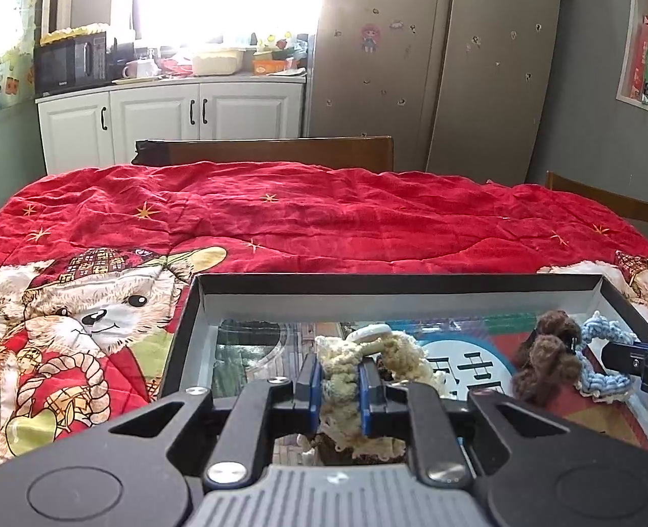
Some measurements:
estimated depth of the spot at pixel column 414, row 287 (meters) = 0.24
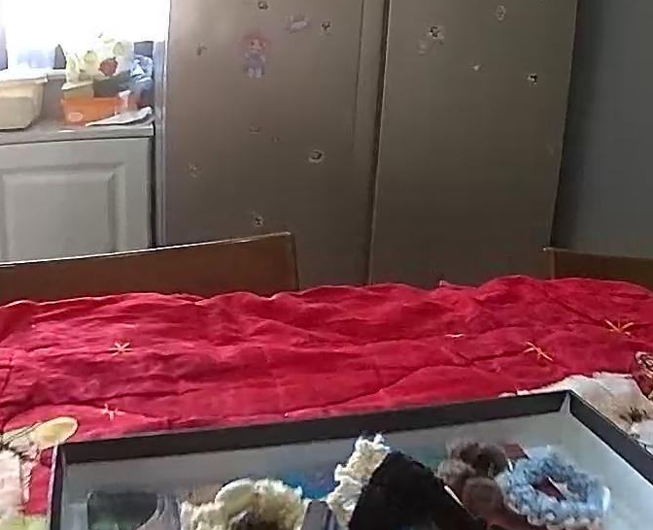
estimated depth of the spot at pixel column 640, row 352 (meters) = 0.60
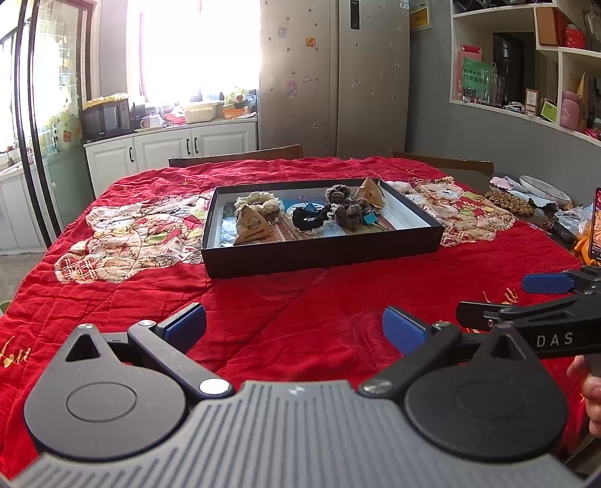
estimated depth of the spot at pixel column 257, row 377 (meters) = 0.20
